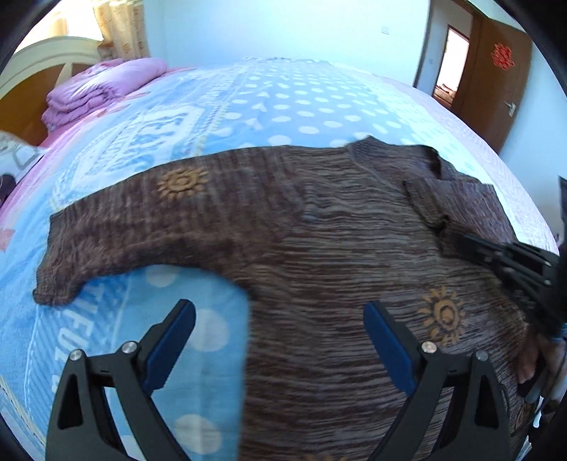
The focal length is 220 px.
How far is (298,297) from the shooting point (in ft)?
0.469

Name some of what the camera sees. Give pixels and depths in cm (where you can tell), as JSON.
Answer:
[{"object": "brown door", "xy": [496, 71]}, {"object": "folded pink quilt", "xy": [103, 89]}, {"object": "brown knit sweater", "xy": [337, 231], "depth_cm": 17.8}, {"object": "blue dotted bedsheet", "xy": [284, 106], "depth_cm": 35.5}]

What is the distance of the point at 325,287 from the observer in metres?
0.149

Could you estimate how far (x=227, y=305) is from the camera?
0.140 meters

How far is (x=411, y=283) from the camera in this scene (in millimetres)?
147

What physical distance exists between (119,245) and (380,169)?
0.940ft

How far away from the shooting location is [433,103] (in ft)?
2.107

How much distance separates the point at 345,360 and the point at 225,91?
0.535m

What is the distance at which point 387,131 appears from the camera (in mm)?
314

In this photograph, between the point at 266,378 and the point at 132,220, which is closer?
the point at 266,378

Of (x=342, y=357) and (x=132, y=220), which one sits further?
(x=132, y=220)

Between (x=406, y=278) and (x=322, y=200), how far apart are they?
102 mm

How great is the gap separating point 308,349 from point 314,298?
3.6 centimetres

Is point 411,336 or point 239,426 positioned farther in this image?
point 239,426

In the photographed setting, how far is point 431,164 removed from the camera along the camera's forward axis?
0.250 m

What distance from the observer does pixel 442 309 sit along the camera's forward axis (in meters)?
0.131

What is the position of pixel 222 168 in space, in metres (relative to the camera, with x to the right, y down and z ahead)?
(-0.059, -0.080, 0.223)

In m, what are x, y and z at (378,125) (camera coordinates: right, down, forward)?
(0.188, -0.216, 0.328)
